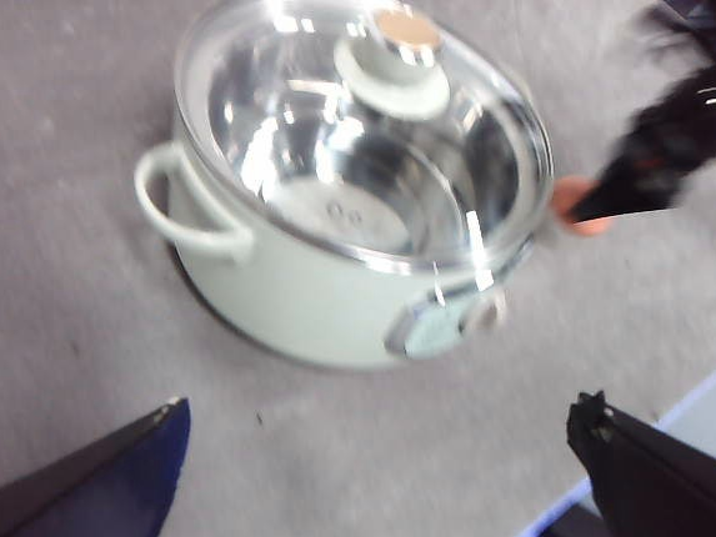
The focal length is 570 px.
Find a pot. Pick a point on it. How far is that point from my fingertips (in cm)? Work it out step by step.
Where the fingertips would meet: pixel (382, 414), depth ≈ 13.3 cm
Pot: pixel (355, 165), depth ≈ 48.3 cm
Forward = object depth − fingertip depth = 48.3 − 13.3 = 35.0 cm
Right of the fingertips ≈ -2.3 cm
Down from the fingertips ≈ -14.2 cm
Straight-line distance = √(forward² + right² + down²) = √(35.0² + (-2.3)² + (-14.2)²) = 37.8 cm
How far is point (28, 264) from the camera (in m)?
0.386
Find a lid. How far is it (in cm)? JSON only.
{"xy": [439, 167], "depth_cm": 47.6}
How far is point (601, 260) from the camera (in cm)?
55.8
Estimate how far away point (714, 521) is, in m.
0.086
